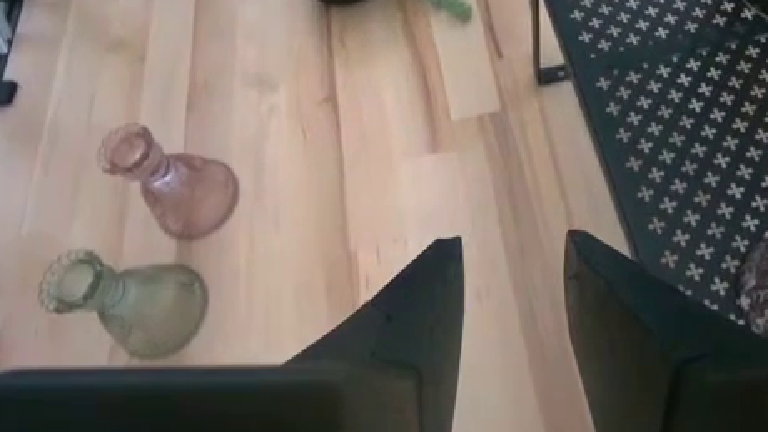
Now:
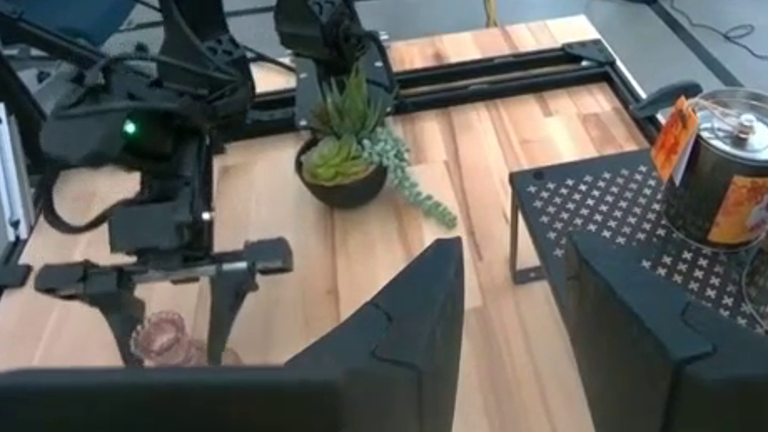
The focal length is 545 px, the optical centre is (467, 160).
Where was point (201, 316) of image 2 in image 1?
[195, 129]
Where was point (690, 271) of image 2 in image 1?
[763, 56]
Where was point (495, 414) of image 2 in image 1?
[511, 228]
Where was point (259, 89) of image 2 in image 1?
out of view
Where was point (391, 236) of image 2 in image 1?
[396, 34]
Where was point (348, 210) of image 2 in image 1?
[345, 7]
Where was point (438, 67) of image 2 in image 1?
out of view
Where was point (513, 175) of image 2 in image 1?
out of view
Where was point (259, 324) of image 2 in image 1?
[255, 135]
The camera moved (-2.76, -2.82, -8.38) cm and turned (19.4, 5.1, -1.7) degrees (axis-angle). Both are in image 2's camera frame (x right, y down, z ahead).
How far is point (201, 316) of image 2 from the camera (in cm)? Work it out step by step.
Same point in image 1: (195, 129)
Lens distortion: small
With the camera's turn undone = (195, 129) rotated by (-19.4, -5.1, 1.7) degrees = (117, 311)
Shift in x = 117 − 201 = -84 px
Pixels from centre = 117 − 467 = -350 px
Depth = (focal length × move right − pixels from centre × move ahead) ÷ shift = (545 × (-2.76) − (-350) × (-8.38)) ÷ (-84) = (-1504.2 − 2933) ÷ (-84) = -4437.2 ÷ (-84) = 52.8 cm
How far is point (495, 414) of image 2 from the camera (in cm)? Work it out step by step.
Same point in image 1: (511, 228)
Lens distortion: small
With the camera's turn undone = (511, 228) rotated by (-19.4, -5.1, 1.7) degrees = (459, 432)
Shift in x = 459 − 495 = -36 px
Pixels from centre = 459 − 467 = -8 px
Depth = (focal length × move right − pixels from centre × move ahead) ÷ shift = (545 × (-2.76) − (-8) × (-8.38)) ÷ (-36) = (-1504.2 − 67.04) ÷ (-36) = -1571.24 ÷ (-36) = 43.6 cm
